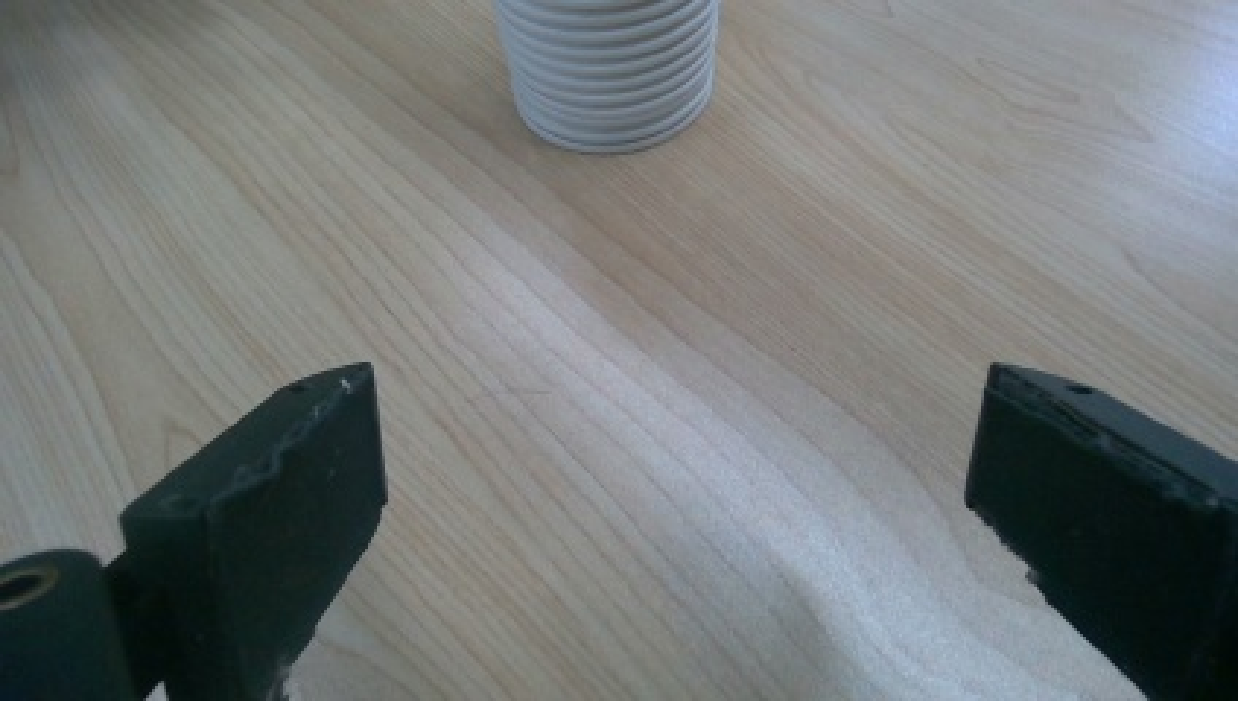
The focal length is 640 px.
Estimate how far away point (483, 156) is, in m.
0.22
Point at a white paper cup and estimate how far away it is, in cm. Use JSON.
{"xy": [608, 56], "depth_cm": 18.5}
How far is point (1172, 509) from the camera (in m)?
0.06
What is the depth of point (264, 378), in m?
0.18
